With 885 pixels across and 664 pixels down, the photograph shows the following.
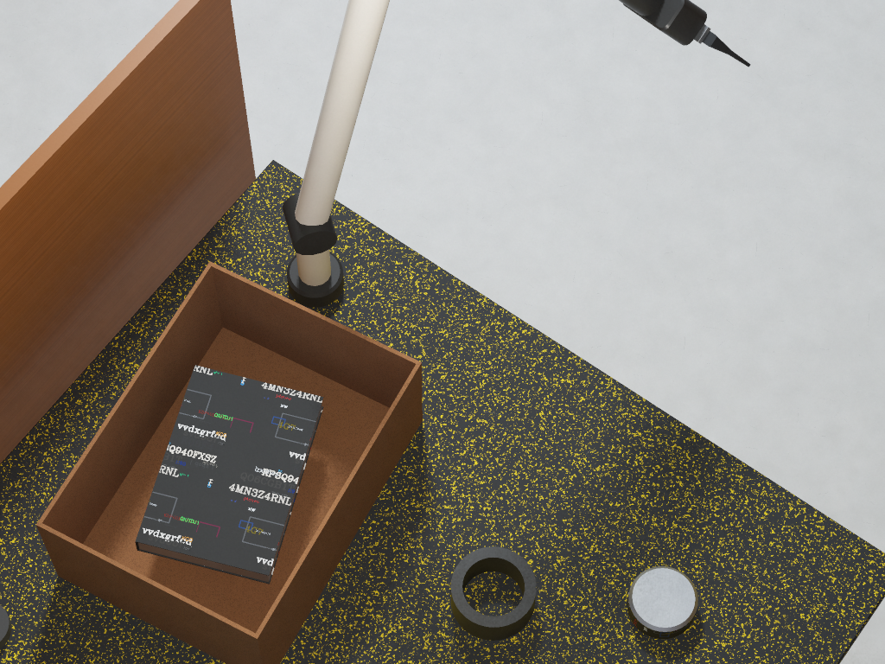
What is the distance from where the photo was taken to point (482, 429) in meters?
2.82

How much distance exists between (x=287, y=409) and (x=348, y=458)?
0.12 meters

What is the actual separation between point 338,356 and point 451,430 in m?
0.18

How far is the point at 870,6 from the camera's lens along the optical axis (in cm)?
390.4

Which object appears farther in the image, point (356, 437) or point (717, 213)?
point (717, 213)

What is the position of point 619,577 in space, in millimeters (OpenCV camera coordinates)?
(220, 305, 2730)

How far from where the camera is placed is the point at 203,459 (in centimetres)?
268.7

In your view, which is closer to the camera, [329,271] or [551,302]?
[329,271]

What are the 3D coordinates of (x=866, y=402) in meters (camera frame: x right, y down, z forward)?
(0.686, 0.114, 3.551)

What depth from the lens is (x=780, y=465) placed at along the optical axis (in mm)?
3500

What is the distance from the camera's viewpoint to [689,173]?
3746 millimetres

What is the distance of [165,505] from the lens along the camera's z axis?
2658mm

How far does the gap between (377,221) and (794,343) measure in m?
0.72

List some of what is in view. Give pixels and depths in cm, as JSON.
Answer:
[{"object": "book", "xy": [230, 475], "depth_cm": 268.0}]

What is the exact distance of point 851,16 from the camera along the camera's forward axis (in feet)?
12.78

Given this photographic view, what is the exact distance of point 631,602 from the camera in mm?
2680

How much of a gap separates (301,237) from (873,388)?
1.22m
